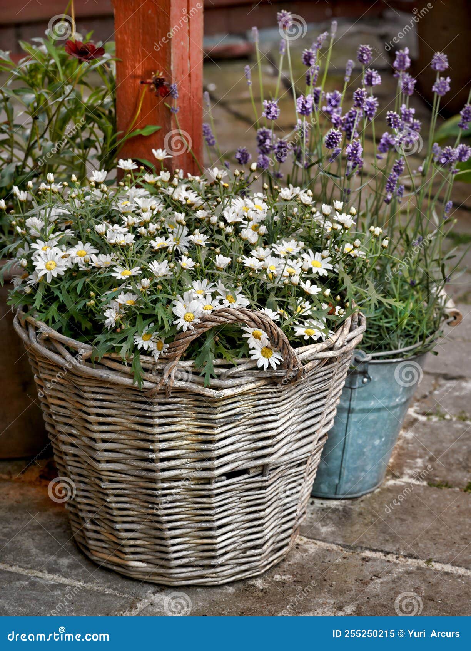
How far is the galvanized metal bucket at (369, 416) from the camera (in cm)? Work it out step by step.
Edge pixels: (393, 351), (340, 498)
True span ~ 21.2 cm
Span in pixels = sqrt((393 - 340)**2 + (498 - 351)**2) = 156 px
Focal length ~ 1500 px
Distance from the camera = focal length * true span / span in pixels = 1500 * 21.2 / 156 = 203.8 cm
